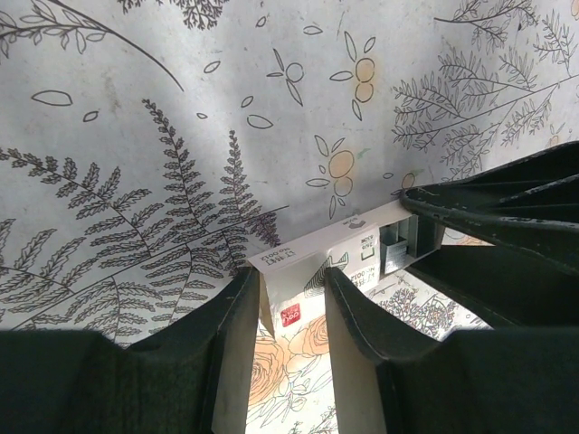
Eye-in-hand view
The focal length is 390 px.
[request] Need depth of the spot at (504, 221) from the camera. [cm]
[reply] 14 cm.
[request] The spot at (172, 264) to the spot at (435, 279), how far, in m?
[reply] 0.11 m.
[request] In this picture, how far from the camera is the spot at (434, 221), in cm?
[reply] 16 cm.
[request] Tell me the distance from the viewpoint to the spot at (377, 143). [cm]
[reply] 16 cm.
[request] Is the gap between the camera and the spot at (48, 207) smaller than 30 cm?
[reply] Yes.
